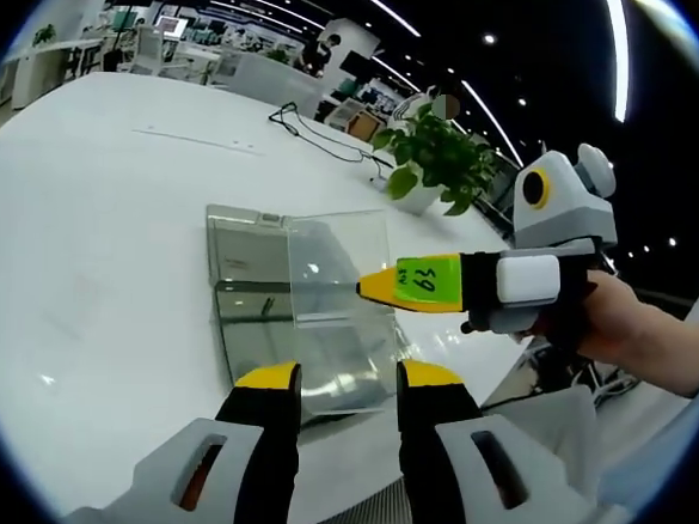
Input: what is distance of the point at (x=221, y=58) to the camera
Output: 156.4 cm
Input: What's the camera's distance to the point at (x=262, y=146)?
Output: 50.4 cm
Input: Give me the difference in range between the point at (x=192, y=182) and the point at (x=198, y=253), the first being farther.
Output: 6.7 cm
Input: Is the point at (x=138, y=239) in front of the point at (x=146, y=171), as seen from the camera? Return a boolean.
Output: True
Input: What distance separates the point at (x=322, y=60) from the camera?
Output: 281.3 cm
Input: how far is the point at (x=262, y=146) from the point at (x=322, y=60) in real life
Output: 354.4 cm
